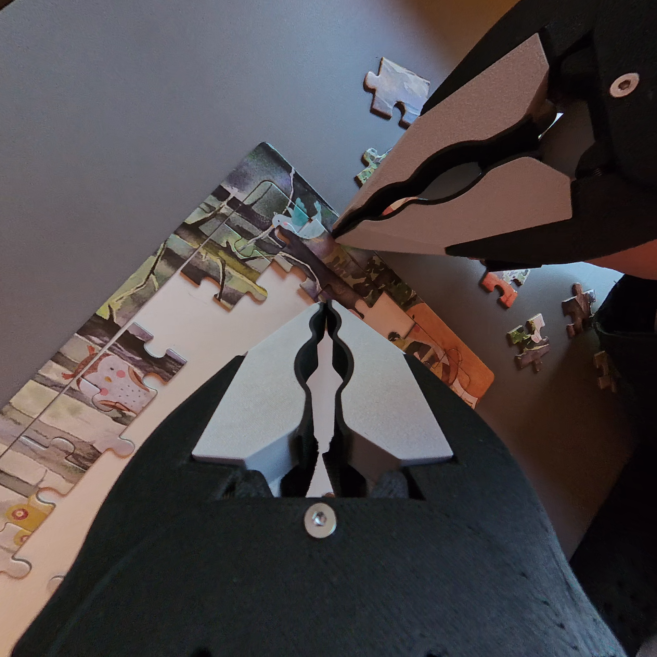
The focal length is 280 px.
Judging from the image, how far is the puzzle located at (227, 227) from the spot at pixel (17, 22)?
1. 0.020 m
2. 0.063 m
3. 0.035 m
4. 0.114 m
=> 4
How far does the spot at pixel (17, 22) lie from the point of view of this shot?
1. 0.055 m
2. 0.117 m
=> 2
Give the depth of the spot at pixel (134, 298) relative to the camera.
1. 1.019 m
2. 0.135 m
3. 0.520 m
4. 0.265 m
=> 2
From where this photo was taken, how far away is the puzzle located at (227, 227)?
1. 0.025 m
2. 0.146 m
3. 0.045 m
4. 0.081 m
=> 2
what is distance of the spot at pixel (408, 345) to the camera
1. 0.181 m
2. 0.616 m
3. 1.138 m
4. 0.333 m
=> 1
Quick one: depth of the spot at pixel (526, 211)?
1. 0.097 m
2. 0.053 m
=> 1
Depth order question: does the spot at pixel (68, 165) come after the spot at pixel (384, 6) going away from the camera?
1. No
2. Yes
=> 1
